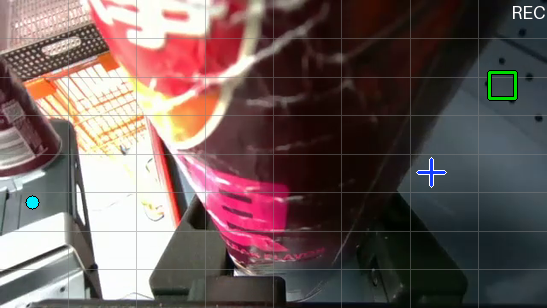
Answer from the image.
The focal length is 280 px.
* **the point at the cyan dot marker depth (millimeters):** 380
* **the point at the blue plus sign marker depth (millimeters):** 241
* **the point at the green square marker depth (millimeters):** 245
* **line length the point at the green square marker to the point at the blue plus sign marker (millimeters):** 101
